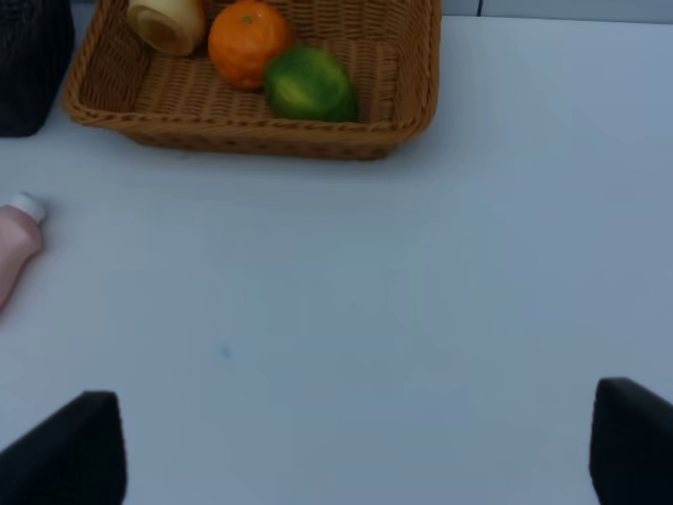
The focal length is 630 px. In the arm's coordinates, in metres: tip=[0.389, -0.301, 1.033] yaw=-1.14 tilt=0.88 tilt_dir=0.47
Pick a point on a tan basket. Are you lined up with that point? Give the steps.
Tan basket: pixel (230, 132)
Where the gripper would land if it went straight down: below the image
Offset right in the image ≈ -0.093 m
Offset up in the image ≈ 0.281 m
Image right, in the arm's axes = (cos(yaw), sin(yaw)) = (cos(-1.14), sin(-1.14)) = (0.418, -0.909)
Image up, in the arm's axes = (-sin(yaw), cos(yaw)) = (0.909, 0.418)
Move = offset right × image right + offset up × image up = -0.093 × (0.418, -0.909) + 0.281 × (0.909, 0.418) = (0.217, 0.202) m
Target = tip + move = (0.389, -0.301) + (0.217, 0.202) = (0.606, -0.099) m
Distance to move = √(0.217² + 0.202²) = 0.296 m
Lined up (within 0.02 m)? 0.296 ≥ 0.02, so no
